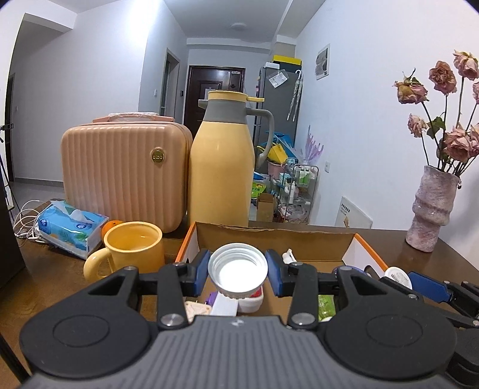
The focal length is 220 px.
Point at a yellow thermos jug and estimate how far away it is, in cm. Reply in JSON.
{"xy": [221, 156], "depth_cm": 41.8}
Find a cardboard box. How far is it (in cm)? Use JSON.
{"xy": [266, 203], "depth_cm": 218.5}
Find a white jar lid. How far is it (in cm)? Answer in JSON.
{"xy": [236, 266], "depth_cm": 14.4}
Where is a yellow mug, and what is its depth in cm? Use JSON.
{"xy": [133, 243], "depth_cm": 36.1}
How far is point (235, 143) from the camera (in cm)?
42.2
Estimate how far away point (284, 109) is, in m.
2.795
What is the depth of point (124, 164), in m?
0.403
